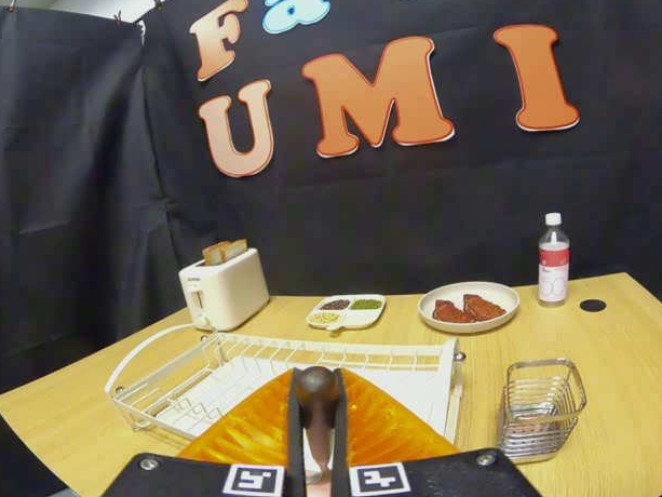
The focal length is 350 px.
The surface at (x=175, y=128) and the orange plate @ (x=261, y=439) differ in depth, and the closer of them is the orange plate @ (x=261, y=439).
The z-distance from the camera to the dish rack @ (x=218, y=368) is 22.2 inches.
The depth of the surface at (x=241, y=136) is 40.4 inches.
The distance between the lens and the surface at (x=59, y=182) is 34.9 inches.
The photo places the surface at (x=331, y=82) at a depth of 34.1 inches.
Straight-line distance, the surface at (x=199, y=80) to the orange plate @ (x=261, y=439): 50.4 inches.
The camera's distance to the surface at (x=199, y=80) comes out to 41.1 inches.
